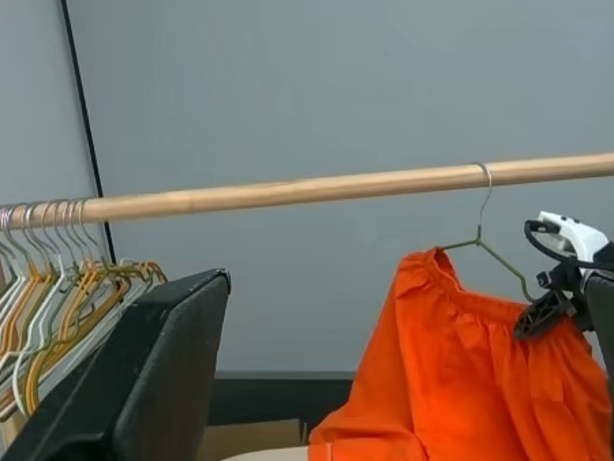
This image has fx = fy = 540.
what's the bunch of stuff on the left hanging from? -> the wooden rod
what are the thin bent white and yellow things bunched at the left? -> They're clothes hangers.
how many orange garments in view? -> There is one orange garment.
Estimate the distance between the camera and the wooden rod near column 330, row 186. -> around 634 mm
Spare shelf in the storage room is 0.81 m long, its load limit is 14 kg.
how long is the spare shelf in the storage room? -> 0.81 m
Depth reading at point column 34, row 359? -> around 559 mm
